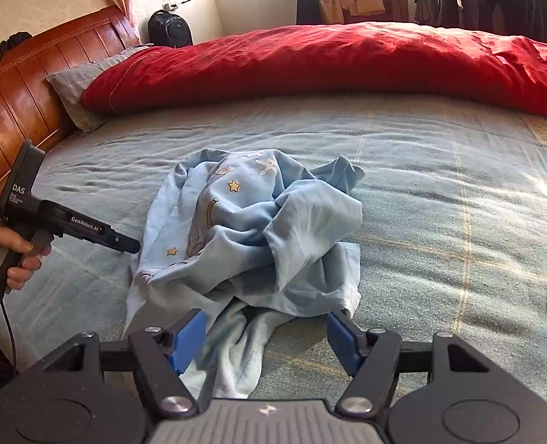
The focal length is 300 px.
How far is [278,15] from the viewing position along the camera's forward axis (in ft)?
6.92

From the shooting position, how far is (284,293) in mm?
263

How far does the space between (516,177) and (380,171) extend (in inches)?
9.00

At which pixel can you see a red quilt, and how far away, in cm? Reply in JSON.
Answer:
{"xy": [339, 66], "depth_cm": 65.6}

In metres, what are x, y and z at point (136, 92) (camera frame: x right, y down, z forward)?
(-0.477, -0.467, 0.938)

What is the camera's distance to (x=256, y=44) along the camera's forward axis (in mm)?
859

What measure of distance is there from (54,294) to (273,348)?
34.3 centimetres

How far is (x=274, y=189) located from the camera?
298 mm

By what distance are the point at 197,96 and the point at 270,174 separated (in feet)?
2.22

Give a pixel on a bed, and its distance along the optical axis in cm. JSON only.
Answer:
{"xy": [462, 193], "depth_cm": 34.8}

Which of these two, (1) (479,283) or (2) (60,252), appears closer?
(1) (479,283)

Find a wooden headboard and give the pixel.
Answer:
[3,99]

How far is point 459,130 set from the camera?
0.48m

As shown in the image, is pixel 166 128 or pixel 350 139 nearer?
pixel 350 139

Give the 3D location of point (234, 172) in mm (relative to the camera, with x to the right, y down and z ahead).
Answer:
(-38, -48, 292)

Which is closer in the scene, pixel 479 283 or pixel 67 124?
pixel 479 283

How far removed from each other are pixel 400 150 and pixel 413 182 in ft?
0.30

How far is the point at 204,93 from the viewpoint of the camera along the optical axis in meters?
0.83

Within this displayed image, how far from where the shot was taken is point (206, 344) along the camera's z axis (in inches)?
9.34

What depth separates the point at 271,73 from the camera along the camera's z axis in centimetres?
72.7
